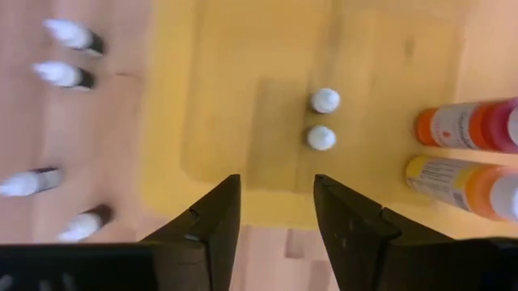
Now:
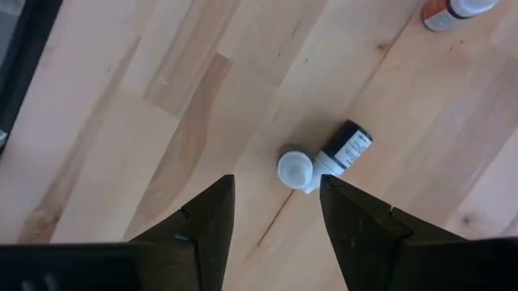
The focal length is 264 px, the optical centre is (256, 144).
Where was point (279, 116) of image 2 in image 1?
out of view
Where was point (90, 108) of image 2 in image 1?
out of view
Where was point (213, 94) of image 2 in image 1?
out of view
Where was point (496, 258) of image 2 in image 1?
on the gripper
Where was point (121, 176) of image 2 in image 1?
out of view
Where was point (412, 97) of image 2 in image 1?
hidden
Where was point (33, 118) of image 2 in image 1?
out of view
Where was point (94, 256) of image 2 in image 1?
on the gripper
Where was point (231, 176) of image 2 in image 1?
on the gripper
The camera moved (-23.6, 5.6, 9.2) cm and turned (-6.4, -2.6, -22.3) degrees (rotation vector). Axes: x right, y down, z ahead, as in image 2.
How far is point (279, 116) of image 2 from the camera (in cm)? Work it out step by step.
In image 1: out of view, so can't triangulate
Depth ≈ 16.1 cm
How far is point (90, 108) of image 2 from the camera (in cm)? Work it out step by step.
In image 1: out of view, so can't triangulate
Depth ≈ 16.7 cm
